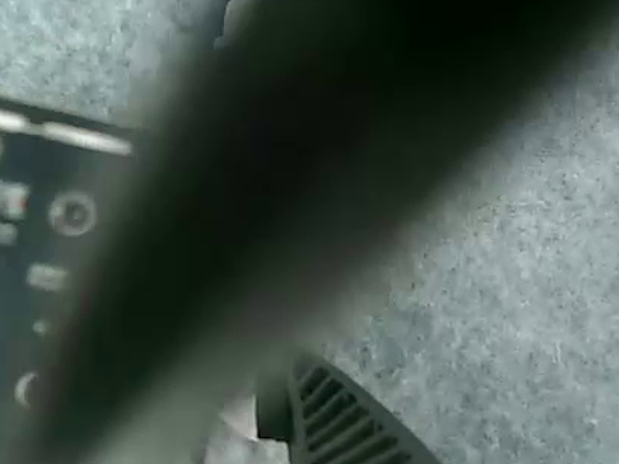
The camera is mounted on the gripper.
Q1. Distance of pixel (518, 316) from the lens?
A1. 0.220 m

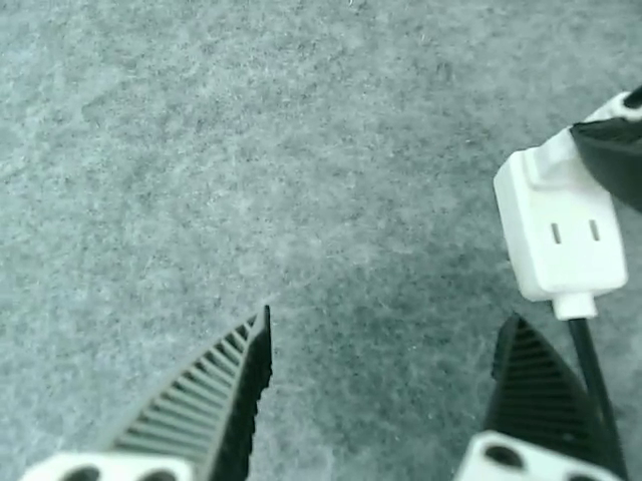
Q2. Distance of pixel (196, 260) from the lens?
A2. 0.139 m

